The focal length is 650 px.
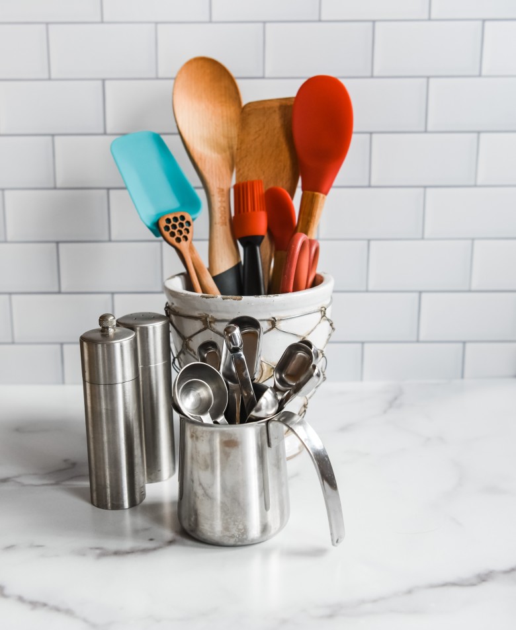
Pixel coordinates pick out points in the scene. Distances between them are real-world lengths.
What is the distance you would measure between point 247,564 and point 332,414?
14.4 inches

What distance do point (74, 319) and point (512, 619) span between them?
747mm

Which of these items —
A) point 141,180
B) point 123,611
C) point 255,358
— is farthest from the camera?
point 141,180

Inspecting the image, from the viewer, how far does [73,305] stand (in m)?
1.02

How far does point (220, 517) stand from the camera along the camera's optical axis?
0.61 metres

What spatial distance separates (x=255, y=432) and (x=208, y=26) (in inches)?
24.7

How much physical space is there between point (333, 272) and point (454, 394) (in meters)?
0.27

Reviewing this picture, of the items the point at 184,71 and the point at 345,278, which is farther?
the point at 345,278

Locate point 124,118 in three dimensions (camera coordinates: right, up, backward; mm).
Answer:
(-199, 292, -960)

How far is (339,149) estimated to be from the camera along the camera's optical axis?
819mm

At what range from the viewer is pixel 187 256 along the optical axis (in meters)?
0.79

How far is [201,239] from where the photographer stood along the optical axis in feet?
3.28

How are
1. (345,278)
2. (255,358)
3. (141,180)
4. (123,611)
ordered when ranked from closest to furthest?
(123,611) → (255,358) → (141,180) → (345,278)

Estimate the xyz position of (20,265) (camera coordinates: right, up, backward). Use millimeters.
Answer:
(-370, 78, -1010)

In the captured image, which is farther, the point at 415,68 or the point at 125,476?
the point at 415,68

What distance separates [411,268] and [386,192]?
0.13 metres

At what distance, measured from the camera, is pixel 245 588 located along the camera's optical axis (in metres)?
0.57

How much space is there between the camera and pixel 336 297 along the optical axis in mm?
1028

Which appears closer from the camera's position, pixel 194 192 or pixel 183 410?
pixel 183 410

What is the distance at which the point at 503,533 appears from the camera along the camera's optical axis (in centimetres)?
65

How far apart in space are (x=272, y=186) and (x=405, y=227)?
261 millimetres

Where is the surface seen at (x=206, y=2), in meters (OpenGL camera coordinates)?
(-0.07, 0.45, -0.93)

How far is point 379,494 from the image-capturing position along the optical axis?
0.72 meters
